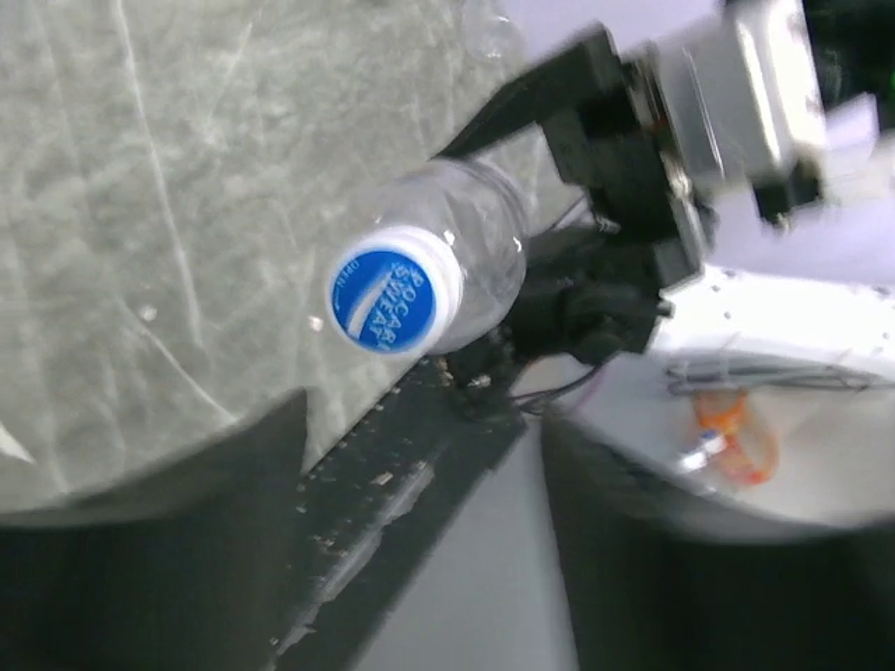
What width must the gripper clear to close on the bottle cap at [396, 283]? 2.8 centimeters
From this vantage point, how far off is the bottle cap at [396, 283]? 12.2 centimeters
